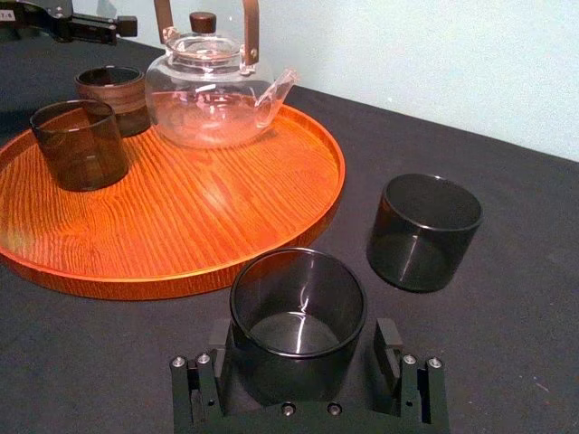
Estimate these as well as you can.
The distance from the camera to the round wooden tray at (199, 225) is 29.1 centimeters.
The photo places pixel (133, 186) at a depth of 32.8 centimeters.
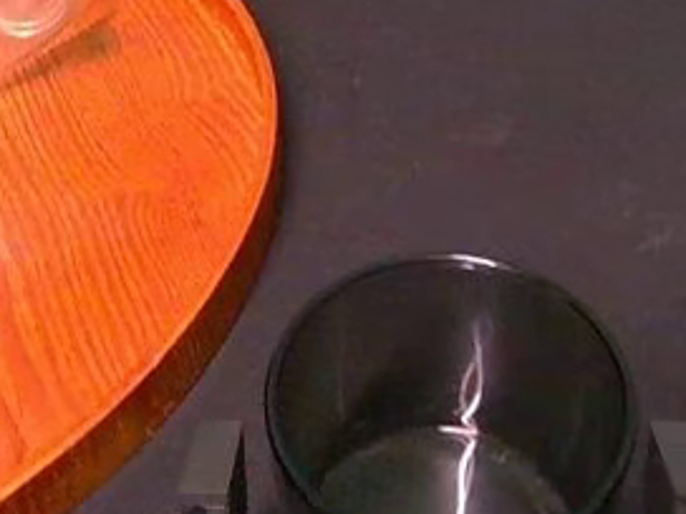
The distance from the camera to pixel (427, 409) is 23.8 centimeters.
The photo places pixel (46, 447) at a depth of 22.7 centimeters.
